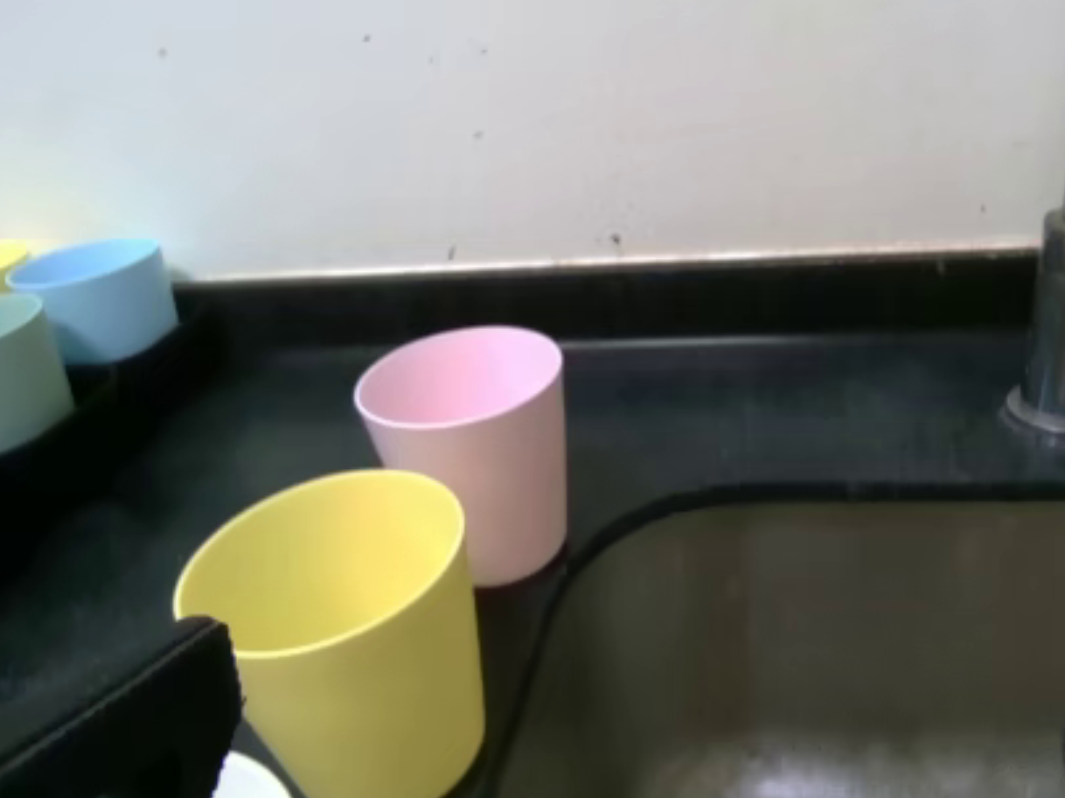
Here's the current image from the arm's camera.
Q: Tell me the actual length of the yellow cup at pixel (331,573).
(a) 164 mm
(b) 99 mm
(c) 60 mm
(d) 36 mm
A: (b)
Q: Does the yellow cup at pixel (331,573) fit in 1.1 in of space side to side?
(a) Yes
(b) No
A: (b)
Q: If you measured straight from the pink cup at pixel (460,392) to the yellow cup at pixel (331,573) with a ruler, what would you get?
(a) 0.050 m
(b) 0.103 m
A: (b)
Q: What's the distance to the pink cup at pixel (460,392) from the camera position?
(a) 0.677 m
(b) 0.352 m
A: (b)
